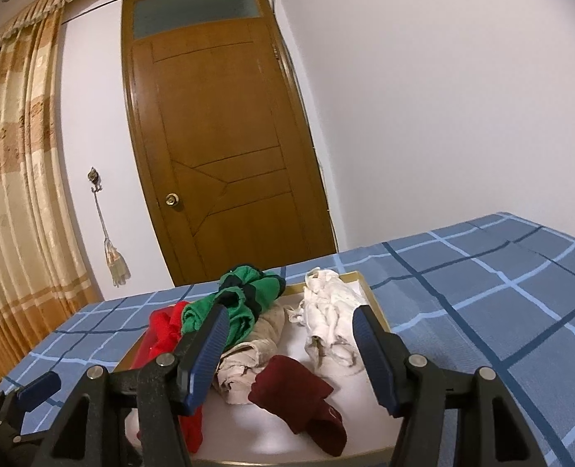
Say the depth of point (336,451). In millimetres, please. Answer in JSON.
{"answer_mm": 120}
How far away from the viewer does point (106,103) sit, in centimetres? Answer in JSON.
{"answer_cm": 92.8}
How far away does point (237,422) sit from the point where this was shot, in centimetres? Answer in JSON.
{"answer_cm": 16.7}
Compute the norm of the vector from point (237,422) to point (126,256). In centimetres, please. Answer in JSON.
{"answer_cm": 119.6}
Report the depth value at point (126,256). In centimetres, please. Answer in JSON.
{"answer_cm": 108.8}
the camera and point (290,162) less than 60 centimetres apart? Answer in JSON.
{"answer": false}
